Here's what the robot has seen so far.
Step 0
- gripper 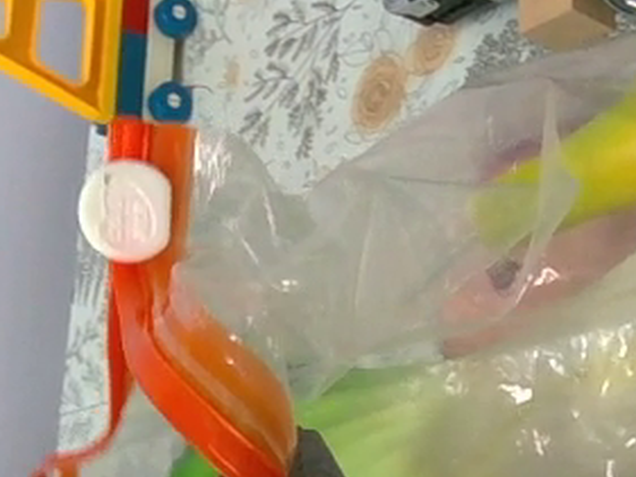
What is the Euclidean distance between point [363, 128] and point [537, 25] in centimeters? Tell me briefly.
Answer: They're about 13.5 centimetres apart.
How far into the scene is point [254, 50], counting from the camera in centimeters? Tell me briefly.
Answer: I'd estimate 59.4 centimetres.
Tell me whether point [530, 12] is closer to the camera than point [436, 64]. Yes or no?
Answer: Yes
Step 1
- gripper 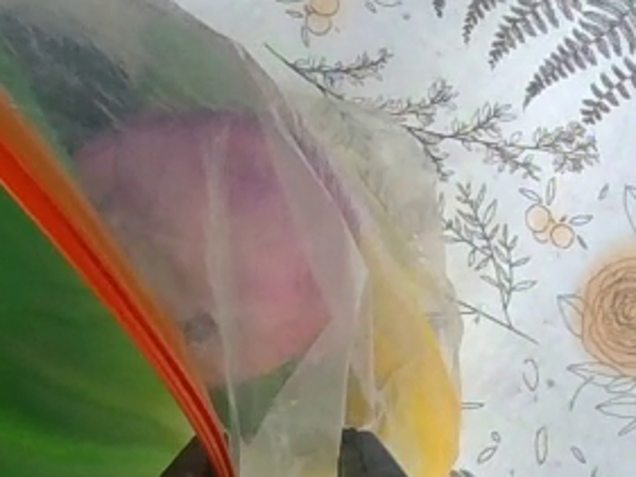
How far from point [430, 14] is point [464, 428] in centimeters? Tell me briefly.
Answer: ~14.4 centimetres
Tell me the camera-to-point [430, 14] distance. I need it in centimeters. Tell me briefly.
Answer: Approximately 35.0 centimetres.
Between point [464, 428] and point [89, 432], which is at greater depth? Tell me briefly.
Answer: I'd go with point [464, 428].
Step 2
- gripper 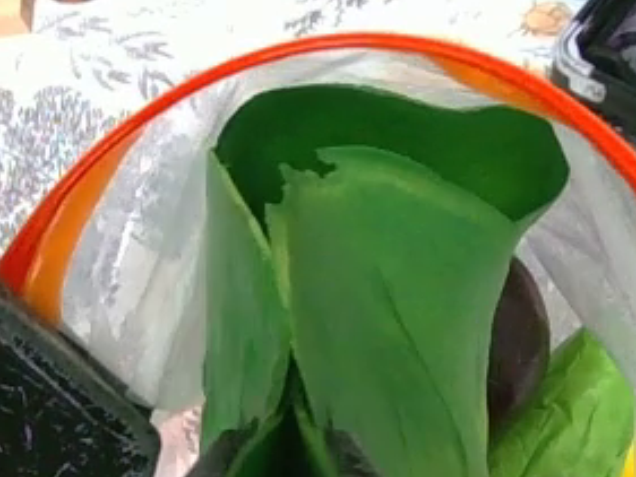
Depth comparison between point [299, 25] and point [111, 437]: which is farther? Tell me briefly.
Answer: Point [299, 25] is deeper.
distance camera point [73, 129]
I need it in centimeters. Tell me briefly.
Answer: 42.5 centimetres from the camera.
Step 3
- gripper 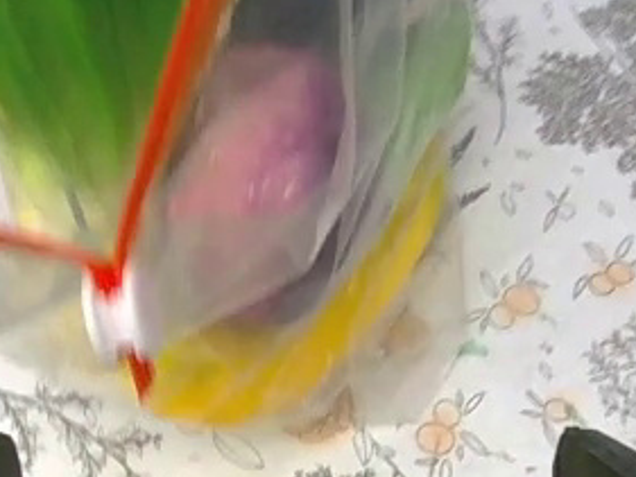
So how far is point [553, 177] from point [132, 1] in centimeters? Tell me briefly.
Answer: approx 22.9 centimetres
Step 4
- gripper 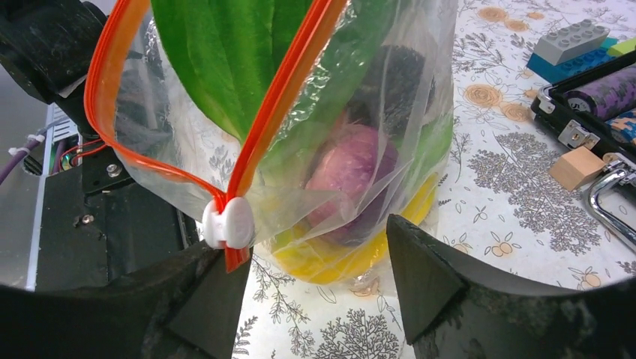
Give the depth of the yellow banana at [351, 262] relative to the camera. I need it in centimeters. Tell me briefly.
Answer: 20.3 centimetres, roughly.
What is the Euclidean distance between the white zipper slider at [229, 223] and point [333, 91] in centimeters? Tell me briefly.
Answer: They're about 5.7 centimetres apart.
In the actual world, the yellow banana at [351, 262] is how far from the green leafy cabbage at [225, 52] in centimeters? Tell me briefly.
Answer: About 14.1 centimetres apart.
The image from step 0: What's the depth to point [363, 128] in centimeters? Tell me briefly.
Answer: Maybe 48.5 centimetres.
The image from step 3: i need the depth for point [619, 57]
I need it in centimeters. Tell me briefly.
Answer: I'd say 40.4 centimetres.
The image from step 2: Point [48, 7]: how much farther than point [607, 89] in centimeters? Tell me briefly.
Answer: Something like 9.1 centimetres.
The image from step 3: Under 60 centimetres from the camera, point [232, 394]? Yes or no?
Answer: Yes
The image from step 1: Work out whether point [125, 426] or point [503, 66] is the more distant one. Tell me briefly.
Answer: Probably point [503, 66].
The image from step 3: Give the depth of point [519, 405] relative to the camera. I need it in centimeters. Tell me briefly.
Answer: I'd estimate 32.7 centimetres.
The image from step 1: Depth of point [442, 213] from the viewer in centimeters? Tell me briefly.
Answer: The depth is 34.2 centimetres.
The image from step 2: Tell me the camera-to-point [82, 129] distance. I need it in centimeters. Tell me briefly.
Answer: About 42.4 centimetres.
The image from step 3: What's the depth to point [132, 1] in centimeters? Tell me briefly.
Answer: Looks like 18.2 centimetres.
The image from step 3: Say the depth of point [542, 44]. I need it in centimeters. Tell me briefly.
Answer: It's 41.1 centimetres away.
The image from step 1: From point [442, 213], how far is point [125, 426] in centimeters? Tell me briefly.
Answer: About 20.7 centimetres apart.
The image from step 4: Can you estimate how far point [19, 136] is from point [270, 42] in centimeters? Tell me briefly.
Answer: Around 44.5 centimetres.
